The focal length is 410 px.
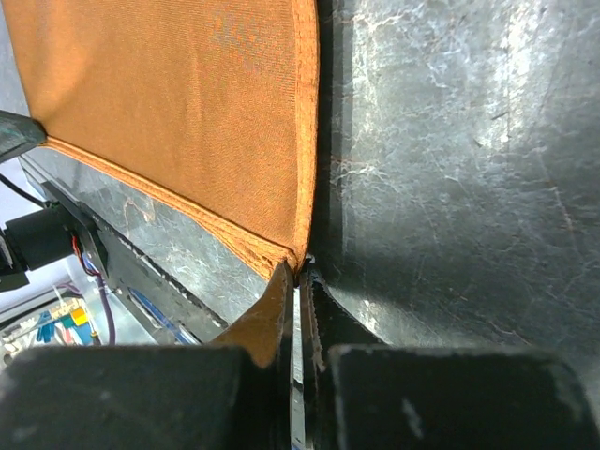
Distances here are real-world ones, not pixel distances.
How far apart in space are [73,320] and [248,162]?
1006mm

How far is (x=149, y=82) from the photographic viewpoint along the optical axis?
0.186 m

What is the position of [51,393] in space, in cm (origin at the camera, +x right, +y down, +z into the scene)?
(-2.0, 1.3, 3.2)

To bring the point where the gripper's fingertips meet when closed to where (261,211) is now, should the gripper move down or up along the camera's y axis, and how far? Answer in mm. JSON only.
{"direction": "up", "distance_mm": 22}

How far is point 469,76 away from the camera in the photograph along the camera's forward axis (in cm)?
8.1

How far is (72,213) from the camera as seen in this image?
45.4cm

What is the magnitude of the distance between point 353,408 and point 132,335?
0.536m

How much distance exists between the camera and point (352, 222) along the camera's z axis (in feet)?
0.409

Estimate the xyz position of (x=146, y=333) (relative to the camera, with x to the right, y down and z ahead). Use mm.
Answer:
(-163, 115, 431)

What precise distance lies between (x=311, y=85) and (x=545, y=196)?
63 millimetres

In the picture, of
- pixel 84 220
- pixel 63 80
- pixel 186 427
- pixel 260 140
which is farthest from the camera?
pixel 84 220

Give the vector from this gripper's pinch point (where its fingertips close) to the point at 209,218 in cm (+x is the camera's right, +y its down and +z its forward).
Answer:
(-4.1, -2.0, 3.7)

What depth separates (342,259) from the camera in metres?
0.135

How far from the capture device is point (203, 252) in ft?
0.746

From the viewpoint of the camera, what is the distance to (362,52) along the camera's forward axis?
0.097 metres

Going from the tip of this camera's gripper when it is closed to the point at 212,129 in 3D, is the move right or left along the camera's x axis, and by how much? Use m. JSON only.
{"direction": "left", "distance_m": 0.034}

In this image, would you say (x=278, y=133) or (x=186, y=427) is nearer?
(x=186, y=427)

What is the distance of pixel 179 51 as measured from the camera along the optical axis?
0.156 meters

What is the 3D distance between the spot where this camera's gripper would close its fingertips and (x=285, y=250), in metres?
0.010

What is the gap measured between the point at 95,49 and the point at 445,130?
20.7 cm

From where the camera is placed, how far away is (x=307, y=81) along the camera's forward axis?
110 mm

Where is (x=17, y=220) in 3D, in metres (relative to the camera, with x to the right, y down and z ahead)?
(-0.318, -0.005, 0.455)

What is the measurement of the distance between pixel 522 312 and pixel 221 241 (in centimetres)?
13.4

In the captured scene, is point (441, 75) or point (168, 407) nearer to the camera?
point (168, 407)

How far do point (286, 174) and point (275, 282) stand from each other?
0.037 m

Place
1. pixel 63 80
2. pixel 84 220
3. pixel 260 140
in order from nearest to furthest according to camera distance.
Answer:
pixel 260 140 → pixel 63 80 → pixel 84 220

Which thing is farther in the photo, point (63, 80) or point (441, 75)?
point (63, 80)
